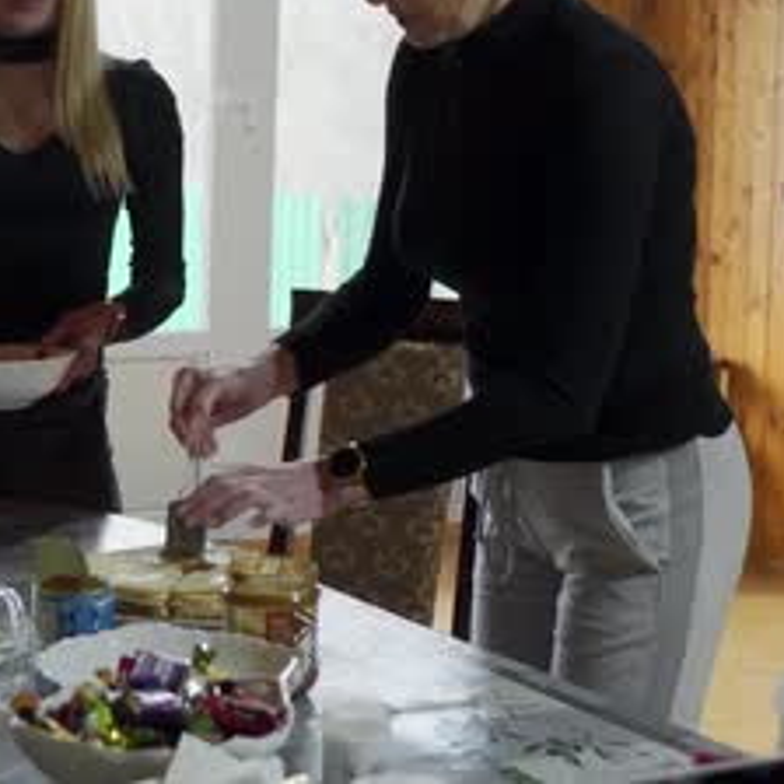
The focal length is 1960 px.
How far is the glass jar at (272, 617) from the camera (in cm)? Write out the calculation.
Endpoints: (296, 555), (295, 692)
Actual span ≈ 12.5 cm
Span in pixels = √((296 - 295)² + (692 - 555)²) = 137 px
Depth = focal length · actual span / span in pixels = 1960 · 12.5 / 137 = 178.8 cm
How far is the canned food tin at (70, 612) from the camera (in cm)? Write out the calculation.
Endpoints: (34, 608), (116, 608)
Actual span ≈ 7.6 cm
Span in pixels = 116 - 34 = 82 px
Depth = focal length · actual span / span in pixels = 1960 · 7.6 / 82 = 181.7 cm
